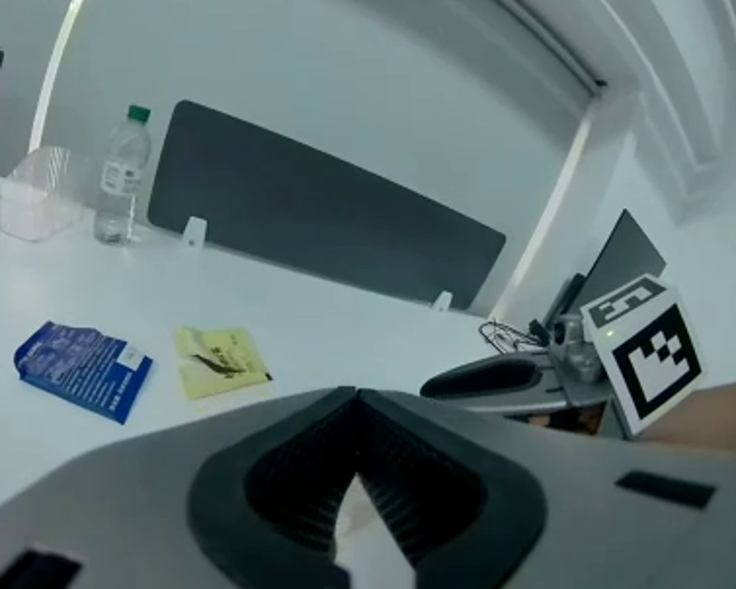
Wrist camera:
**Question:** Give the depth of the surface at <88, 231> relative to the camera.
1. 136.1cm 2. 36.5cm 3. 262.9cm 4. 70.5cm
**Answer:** 2

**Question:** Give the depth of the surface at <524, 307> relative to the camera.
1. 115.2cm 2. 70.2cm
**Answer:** 1

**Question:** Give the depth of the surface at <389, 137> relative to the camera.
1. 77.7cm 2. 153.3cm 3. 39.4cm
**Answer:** 1

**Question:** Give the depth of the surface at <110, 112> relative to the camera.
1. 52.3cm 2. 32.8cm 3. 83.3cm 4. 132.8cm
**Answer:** 1

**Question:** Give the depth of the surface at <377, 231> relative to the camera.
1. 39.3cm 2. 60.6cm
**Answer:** 2

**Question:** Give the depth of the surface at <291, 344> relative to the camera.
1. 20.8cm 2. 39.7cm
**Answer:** 2

